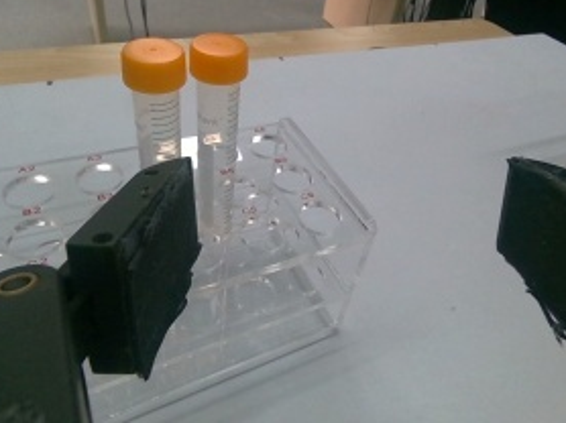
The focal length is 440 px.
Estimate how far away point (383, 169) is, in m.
0.317
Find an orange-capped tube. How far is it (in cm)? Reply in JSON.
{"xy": [218, 49], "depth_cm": 15.5}
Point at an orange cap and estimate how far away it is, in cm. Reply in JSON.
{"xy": [151, 55], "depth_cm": 14.5}
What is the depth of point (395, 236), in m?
0.269
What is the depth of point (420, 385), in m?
0.199
